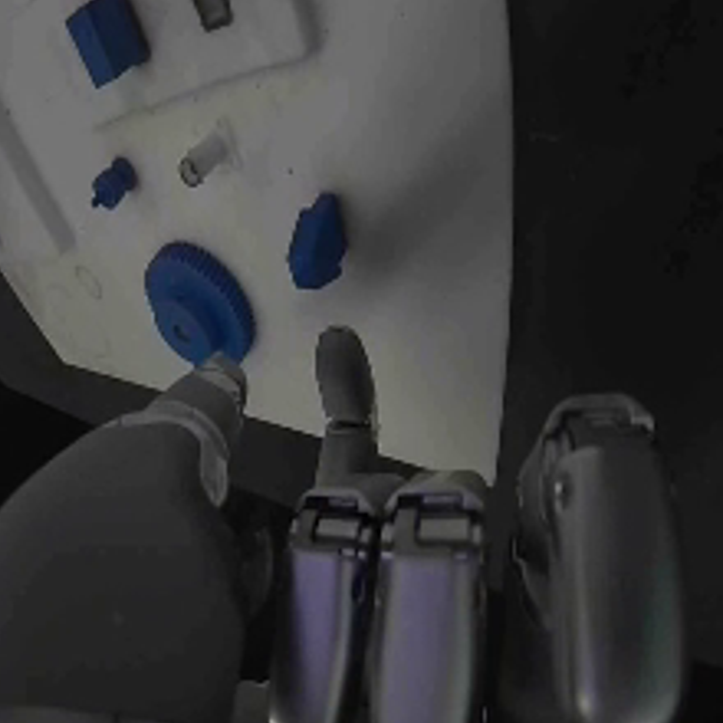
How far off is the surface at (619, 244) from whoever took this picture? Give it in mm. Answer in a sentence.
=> The surface at (619, 244) sits 129 mm from the camera.
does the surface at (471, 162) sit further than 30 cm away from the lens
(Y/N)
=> N
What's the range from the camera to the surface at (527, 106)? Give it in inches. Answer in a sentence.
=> Measured from the camera, the surface at (527, 106) is 4.6 in away.
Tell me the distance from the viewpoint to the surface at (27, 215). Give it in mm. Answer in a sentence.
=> Relative to the camera, the surface at (27, 215) sits at a depth of 207 mm.
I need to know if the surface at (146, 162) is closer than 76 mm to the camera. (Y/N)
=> N
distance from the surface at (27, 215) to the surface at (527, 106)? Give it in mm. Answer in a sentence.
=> Between the surface at (27, 215) and the surface at (527, 106), the distance is 253 mm.
